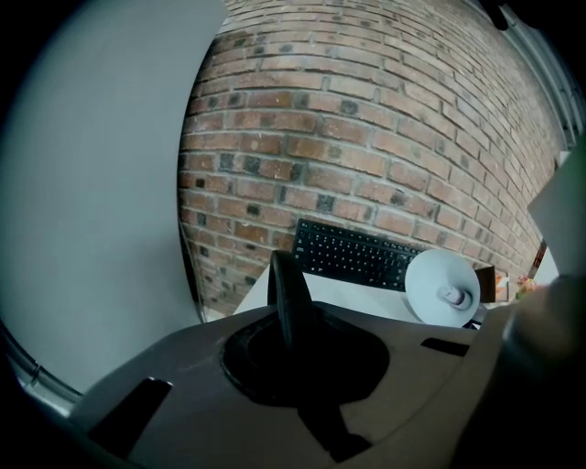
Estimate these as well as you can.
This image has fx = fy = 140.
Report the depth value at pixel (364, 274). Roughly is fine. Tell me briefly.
From where the picture was taken, pixel (364, 274) is about 0.31 m away.
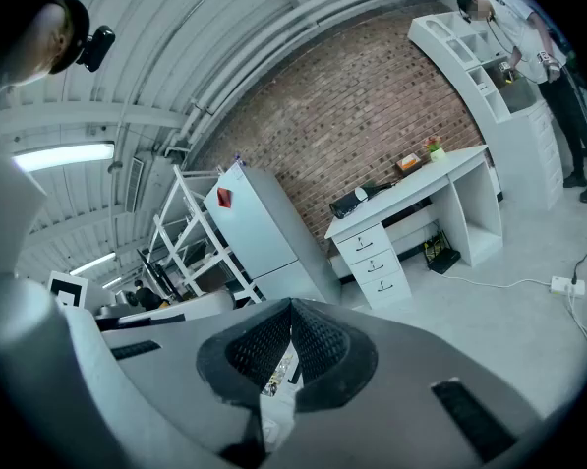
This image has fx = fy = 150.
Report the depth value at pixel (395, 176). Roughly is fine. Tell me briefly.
From where the picture was taken, pixel (395, 176) is about 1.12 m away.
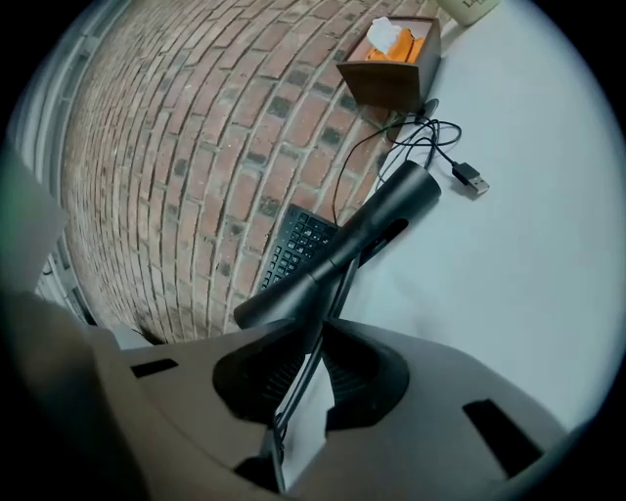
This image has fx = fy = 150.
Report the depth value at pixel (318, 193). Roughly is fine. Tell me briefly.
From where the picture was taken, pixel (318, 193) is about 0.28 m away.
